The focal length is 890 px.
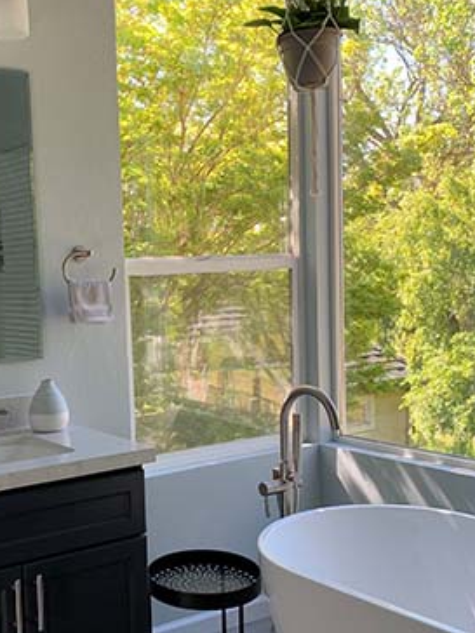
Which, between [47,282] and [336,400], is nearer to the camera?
[47,282]

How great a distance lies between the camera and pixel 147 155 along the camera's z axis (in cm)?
324

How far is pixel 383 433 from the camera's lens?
354 centimetres

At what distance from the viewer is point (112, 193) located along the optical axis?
3.08 m

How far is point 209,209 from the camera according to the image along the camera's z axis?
11.3 ft

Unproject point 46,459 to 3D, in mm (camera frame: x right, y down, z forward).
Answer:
(-522, 392, 2382)

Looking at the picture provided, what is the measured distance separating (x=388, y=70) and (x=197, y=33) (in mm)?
729

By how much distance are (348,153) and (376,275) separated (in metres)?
0.51

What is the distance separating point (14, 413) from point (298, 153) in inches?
64.3

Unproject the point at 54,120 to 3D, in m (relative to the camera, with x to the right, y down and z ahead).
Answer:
(-0.60, -0.64, 2.94)

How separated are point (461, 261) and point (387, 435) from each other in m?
0.75

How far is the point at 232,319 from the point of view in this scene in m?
3.52

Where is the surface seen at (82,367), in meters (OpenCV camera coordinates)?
(-0.53, 0.18, 3.01)

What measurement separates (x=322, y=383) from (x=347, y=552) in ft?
3.22

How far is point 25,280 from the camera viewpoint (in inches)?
113

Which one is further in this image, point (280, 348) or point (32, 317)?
point (280, 348)

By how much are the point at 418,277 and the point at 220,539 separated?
124cm

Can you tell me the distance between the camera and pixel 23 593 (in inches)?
88.8

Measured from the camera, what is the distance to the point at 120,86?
10.4ft

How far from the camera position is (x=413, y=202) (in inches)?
133
